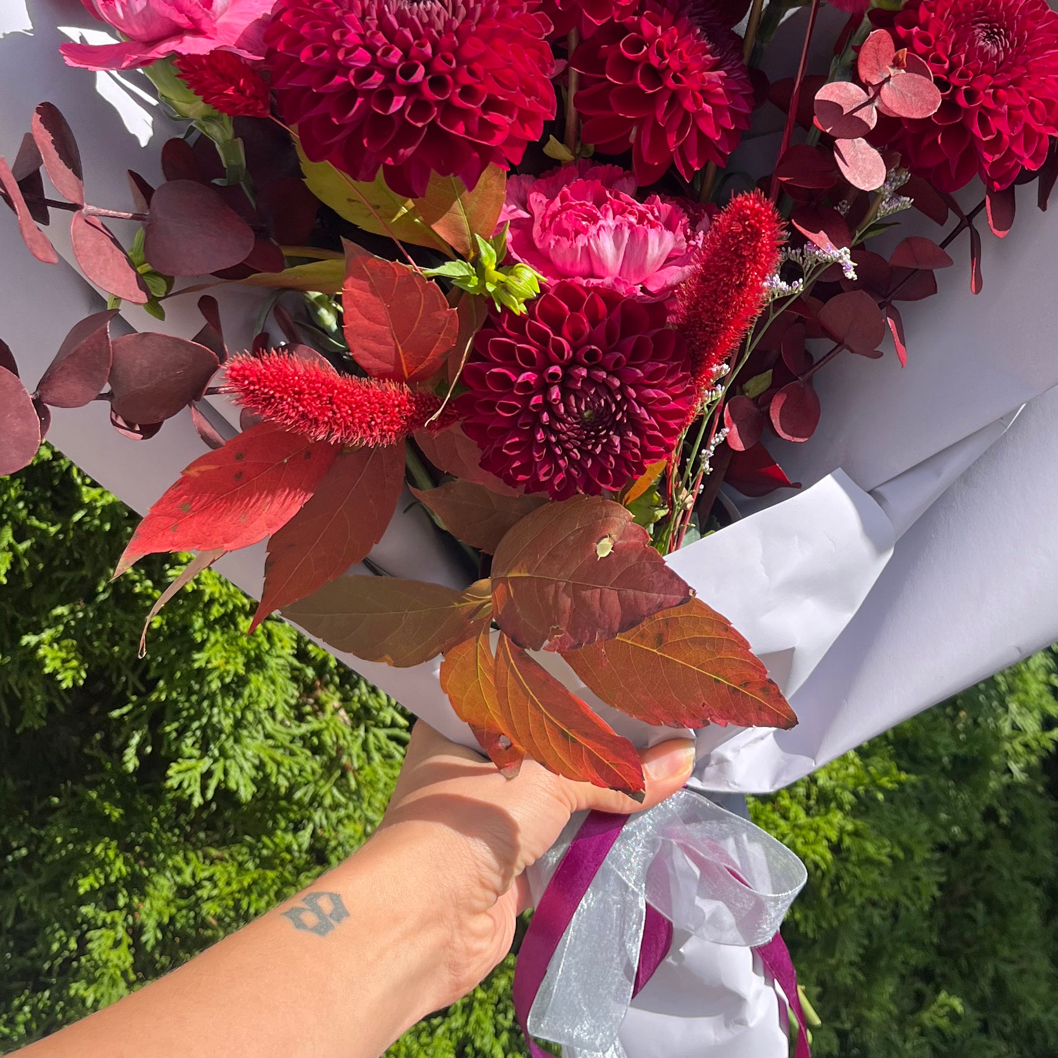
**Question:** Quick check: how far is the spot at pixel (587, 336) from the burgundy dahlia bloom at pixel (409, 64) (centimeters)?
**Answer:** 9.3

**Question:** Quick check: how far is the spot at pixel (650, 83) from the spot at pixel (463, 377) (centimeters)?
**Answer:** 10.2

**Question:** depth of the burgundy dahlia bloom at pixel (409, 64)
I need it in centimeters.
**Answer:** 52.7

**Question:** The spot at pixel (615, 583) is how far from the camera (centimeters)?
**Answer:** 55.0

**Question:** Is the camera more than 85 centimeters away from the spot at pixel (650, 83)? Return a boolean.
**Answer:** false

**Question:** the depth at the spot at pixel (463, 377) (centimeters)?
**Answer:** 57.8

